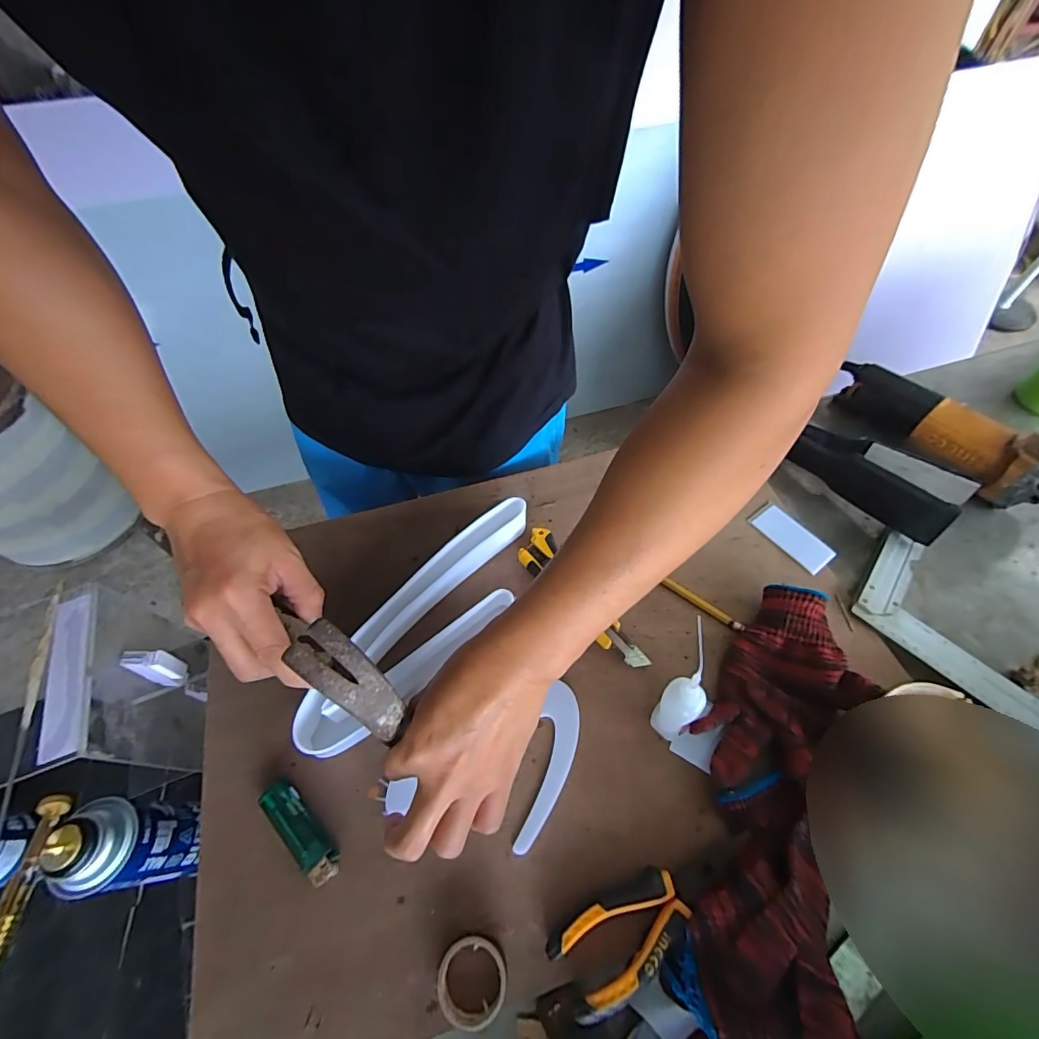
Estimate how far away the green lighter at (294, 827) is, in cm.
35.5
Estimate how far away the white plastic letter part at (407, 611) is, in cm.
42.5
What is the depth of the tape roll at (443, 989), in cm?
30.6
